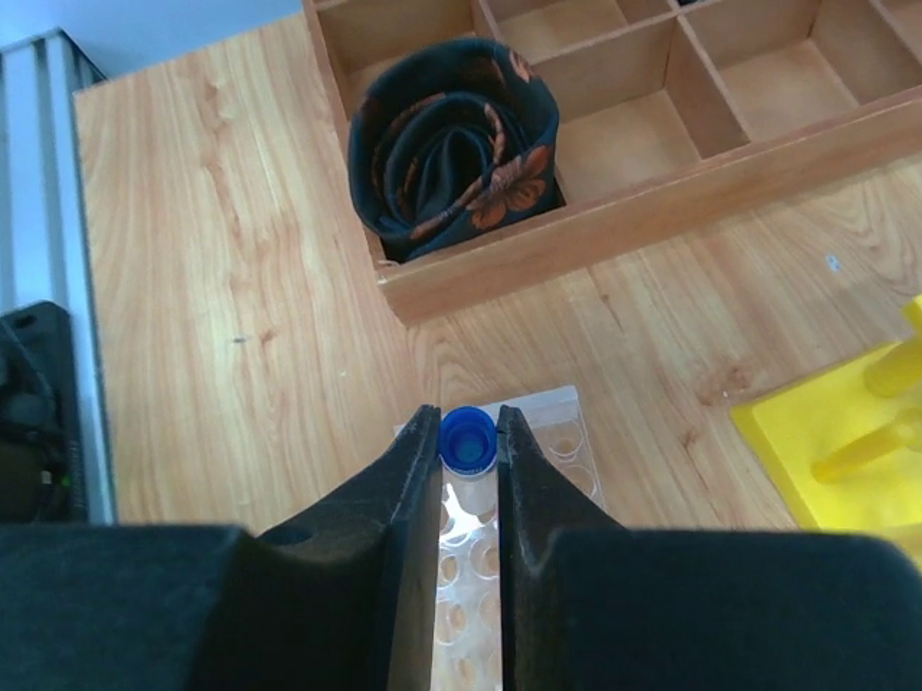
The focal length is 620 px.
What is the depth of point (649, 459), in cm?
26.8
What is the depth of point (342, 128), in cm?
28.8
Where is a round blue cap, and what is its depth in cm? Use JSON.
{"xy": [466, 428], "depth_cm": 12.7}
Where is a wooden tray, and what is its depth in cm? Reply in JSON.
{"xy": [725, 111], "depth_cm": 27.6}
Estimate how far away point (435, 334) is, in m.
0.301
